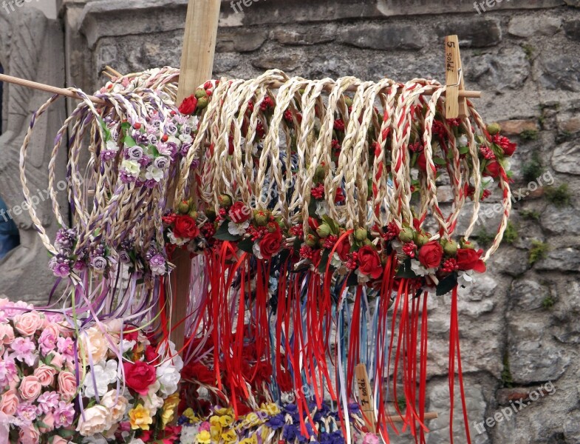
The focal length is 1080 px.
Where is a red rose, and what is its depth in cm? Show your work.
Pixel: (139, 376)
Opposite edges: (127, 362), (148, 390)
Span in the image = √((148 - 127)² + (390 - 362)²) = 35 px
Actual span ≈ 3.0 cm
Distance from the camera = focal length · actual span / span in the image = 1080 · 3.0 / 35 = 92.6 cm
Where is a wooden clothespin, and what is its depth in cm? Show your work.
Pixel: (454, 80)
Opposite edges: (451, 35), (456, 117)
Span in the image = √((456 - 451)² + (117 - 35)²) = 82 px
Actual span ≈ 6.9 cm
Distance from the camera = focal length · actual span / span in the image = 1080 · 6.9 / 82 = 90.9 cm
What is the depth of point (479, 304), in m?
1.43
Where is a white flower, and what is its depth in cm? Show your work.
Pixel: (100, 378)
Opposite edges: (86, 395), (115, 361)
Span in the image = √((115 - 86)² + (395 - 361)²) = 45 px
Actual span ≈ 3.9 cm
Distance from the camera = focal length · actual span / span in the image = 1080 · 3.9 / 45 = 93.6 cm
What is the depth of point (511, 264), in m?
1.43
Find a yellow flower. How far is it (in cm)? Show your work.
Pixel: (169, 408)
Opposite edges: (162, 428), (176, 393)
Span in the image = √((176 - 162)² + (428 - 393)²) = 38 px
Actual span ≈ 3.4 cm
Distance from the camera = focal length · actual span / span in the image = 1080 · 3.4 / 38 = 96.6 cm
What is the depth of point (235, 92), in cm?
95.6
